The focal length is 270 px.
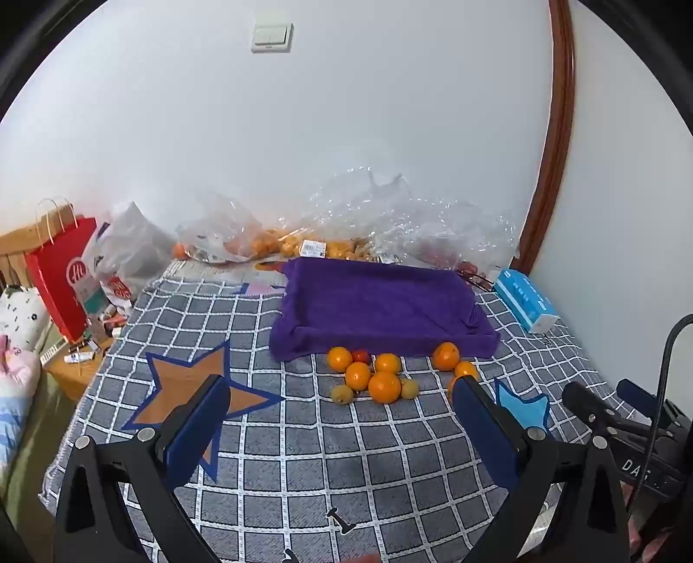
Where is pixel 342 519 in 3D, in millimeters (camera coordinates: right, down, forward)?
(1, 199, 182)

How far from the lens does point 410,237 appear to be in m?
0.53

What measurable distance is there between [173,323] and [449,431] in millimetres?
417

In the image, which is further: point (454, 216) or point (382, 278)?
point (382, 278)

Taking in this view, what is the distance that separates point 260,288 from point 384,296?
22.6 cm

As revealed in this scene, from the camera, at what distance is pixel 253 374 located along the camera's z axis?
0.31 m

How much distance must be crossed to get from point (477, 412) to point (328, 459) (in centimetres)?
19.7

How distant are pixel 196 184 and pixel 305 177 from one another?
272mm

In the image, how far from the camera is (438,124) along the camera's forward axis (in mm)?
507

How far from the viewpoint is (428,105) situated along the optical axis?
18.75 inches

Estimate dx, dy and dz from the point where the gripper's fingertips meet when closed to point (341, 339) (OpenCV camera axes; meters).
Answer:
(0.000, 0.016, 0.218)

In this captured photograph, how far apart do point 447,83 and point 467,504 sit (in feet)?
2.58

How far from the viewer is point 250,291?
44.7 centimetres

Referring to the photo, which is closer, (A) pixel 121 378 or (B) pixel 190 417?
(B) pixel 190 417

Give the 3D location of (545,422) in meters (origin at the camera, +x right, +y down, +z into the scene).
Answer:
(0.294, 0.176, 0.272)

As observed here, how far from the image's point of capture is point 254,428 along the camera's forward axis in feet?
0.81

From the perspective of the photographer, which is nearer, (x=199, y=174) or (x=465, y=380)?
(x=465, y=380)

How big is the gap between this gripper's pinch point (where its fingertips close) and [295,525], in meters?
0.18

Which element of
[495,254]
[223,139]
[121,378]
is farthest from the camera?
[495,254]

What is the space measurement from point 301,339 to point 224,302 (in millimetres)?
171

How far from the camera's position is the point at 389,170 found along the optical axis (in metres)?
0.57

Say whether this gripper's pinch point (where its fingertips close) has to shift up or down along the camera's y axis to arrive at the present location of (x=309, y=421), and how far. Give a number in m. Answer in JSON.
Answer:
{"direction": "down", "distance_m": 0.097}

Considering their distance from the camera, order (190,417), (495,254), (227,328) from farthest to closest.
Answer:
(495,254) > (227,328) > (190,417)

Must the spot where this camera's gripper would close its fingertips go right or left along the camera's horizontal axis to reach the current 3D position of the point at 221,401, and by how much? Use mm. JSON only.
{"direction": "left", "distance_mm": 49}

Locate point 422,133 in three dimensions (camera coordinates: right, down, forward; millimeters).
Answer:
(189, -396, 519)

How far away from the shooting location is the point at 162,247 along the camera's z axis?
0.55 m

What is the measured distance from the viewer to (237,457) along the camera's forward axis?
21.7 cm
